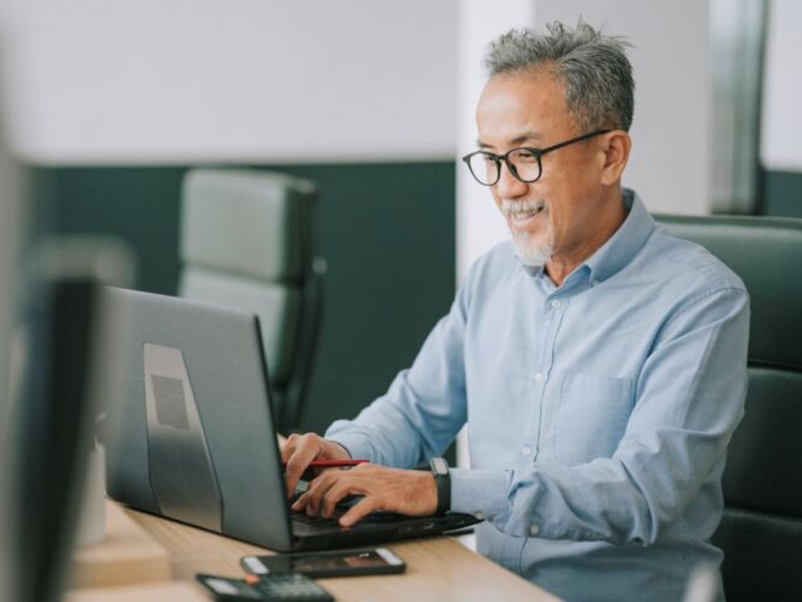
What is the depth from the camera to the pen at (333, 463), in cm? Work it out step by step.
Opposite edges: (308, 464), (363, 463)
Physical size parallel to the image plane ≈ 7.1 cm
Size in the image = √((363 - 308)² + (464 - 463)²) = 55 px
Focal length ≈ 1250 px
Distance from the camera = focal length × physical size / size in the image = 1250 × 7.1 / 55 = 161.4 cm
